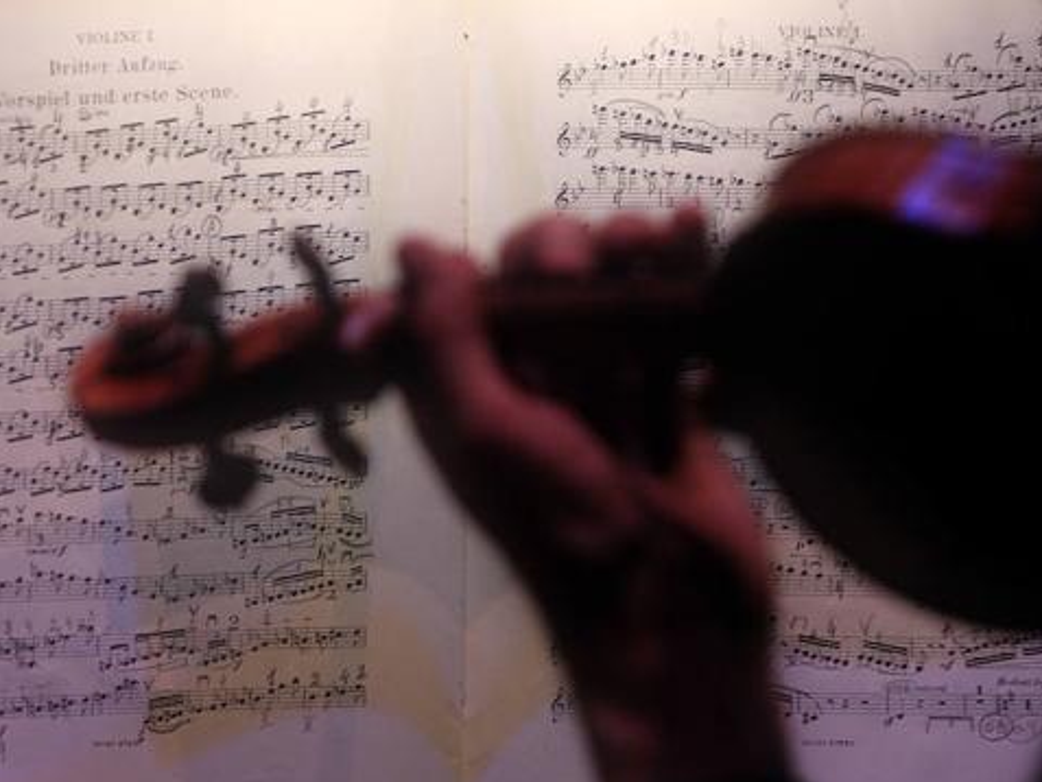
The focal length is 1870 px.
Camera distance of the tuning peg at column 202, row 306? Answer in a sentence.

The camera is 0.54 m from the tuning peg at column 202, row 306.

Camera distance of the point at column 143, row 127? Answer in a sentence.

It's roughly 0.54 m from the lens.

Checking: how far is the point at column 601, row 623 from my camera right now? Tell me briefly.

About 0.48 m.

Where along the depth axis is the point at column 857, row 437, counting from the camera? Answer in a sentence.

I'd say 0.48 m.

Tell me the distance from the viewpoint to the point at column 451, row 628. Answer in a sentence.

I'd say 0.53 m.

